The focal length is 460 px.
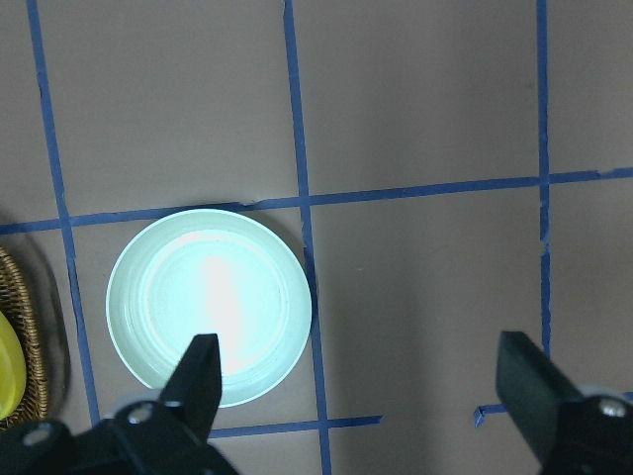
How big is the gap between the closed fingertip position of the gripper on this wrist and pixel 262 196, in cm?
31.7

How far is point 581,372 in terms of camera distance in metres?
0.49

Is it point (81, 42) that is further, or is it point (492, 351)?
point (492, 351)

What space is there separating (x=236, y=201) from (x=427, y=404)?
291 millimetres

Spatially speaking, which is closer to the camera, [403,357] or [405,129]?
[405,129]

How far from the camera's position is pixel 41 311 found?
1.540 ft

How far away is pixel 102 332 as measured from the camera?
474mm

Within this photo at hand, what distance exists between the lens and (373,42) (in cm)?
44.0

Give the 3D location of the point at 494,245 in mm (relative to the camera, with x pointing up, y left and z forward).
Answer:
(-11, -171, 468)

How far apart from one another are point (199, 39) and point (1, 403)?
0.39 meters

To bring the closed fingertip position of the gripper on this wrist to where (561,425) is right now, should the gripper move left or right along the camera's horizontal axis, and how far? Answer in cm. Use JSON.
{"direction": "right", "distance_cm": 4.4}

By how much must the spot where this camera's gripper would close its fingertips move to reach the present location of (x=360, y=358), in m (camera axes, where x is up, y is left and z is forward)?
(-0.090, -0.026, 0.322)

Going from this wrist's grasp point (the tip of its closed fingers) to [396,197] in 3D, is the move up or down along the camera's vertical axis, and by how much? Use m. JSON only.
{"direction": "up", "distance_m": 0.076}

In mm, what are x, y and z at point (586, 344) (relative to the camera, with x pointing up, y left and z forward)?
(-115, -275, 484)

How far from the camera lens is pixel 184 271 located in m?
0.46

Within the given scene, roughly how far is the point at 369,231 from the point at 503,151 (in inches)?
6.04

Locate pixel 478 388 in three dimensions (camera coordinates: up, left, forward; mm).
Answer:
(-162, -162, 488)

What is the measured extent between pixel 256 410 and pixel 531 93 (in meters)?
0.42

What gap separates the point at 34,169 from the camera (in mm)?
451

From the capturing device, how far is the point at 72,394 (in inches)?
18.97

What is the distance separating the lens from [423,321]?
0.48m

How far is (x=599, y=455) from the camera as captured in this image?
8.1 cm

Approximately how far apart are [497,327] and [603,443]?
0.41 metres

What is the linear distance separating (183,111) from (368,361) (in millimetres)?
312
